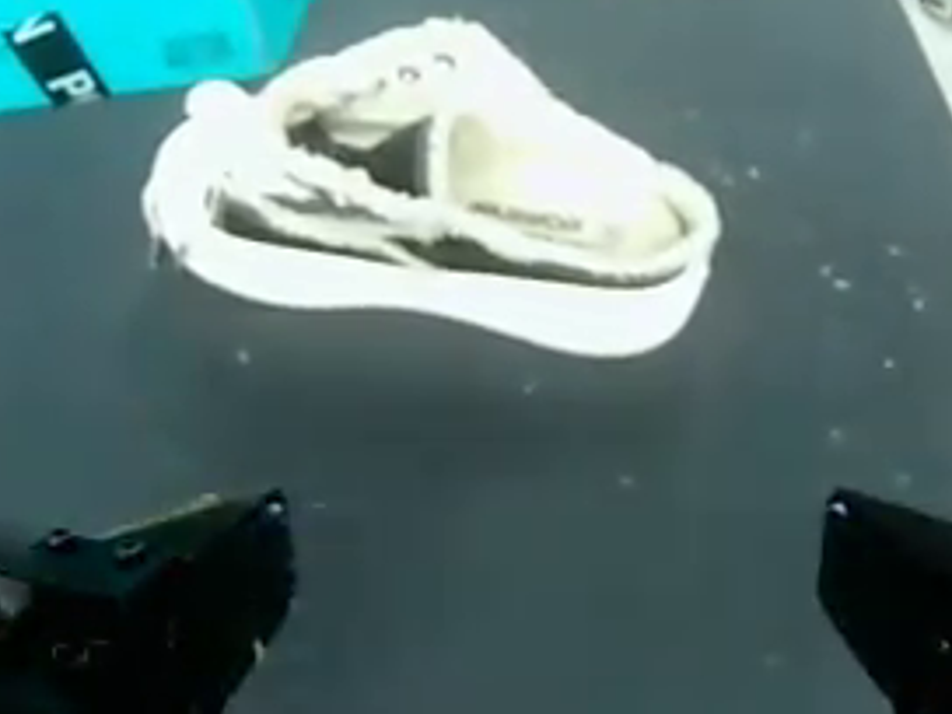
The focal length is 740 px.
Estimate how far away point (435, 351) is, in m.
0.31
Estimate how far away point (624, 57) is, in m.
0.42
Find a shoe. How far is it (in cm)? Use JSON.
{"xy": [404, 173], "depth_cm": 30.6}
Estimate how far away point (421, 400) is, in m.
0.30
